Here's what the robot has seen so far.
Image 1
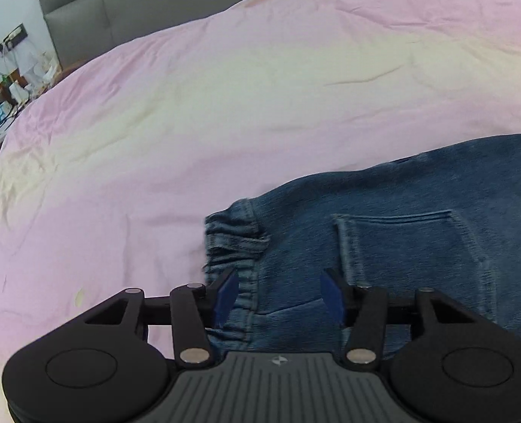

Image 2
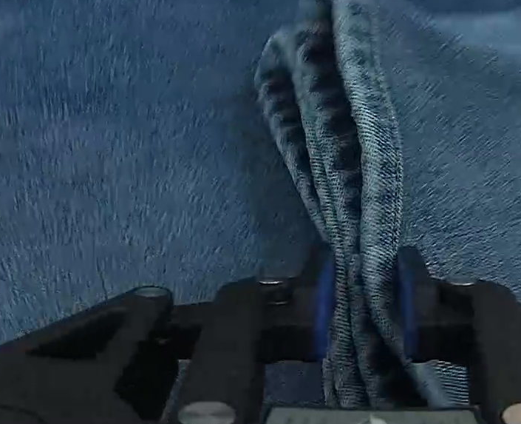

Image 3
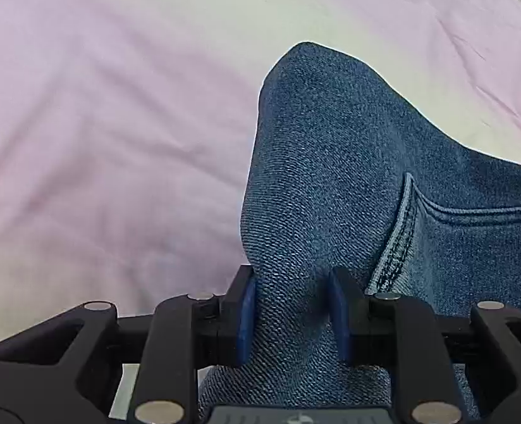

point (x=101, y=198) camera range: 32 cm
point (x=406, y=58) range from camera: 66 cm
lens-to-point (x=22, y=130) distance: 31 cm
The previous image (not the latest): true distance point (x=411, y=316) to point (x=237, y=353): 4 cm
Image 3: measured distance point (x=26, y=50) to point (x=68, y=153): 10 cm
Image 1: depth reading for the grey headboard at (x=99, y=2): 72 cm
